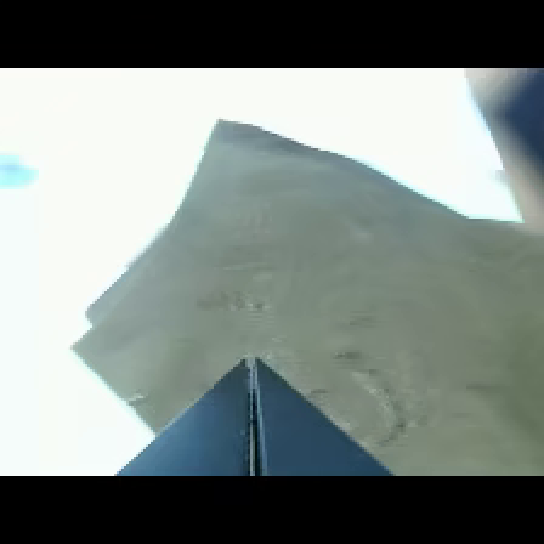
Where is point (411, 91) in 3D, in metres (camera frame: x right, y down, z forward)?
(0.100, -0.120, 0.317)

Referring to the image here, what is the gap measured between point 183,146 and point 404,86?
0.435 feet

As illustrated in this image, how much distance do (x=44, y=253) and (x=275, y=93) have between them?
6.85 inches

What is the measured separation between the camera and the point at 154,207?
1.128 feet

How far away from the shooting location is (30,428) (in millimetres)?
362

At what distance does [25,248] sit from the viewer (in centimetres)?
35.7

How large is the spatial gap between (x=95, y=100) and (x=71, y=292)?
120mm

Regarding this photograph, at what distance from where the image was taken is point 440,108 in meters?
0.315

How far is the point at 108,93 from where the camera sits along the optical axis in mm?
343

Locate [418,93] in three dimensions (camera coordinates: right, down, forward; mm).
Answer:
(104, -119, 317)

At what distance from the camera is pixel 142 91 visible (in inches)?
13.36

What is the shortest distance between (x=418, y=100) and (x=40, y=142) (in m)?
0.230

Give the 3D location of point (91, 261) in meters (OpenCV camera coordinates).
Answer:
(-0.092, -0.026, 0.351)

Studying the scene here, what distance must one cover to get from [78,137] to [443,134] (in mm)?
218

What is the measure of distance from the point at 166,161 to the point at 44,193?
8.1 centimetres

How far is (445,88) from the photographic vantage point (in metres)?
0.315

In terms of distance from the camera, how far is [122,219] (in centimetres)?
34.7

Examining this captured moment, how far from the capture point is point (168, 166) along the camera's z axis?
1.118 feet
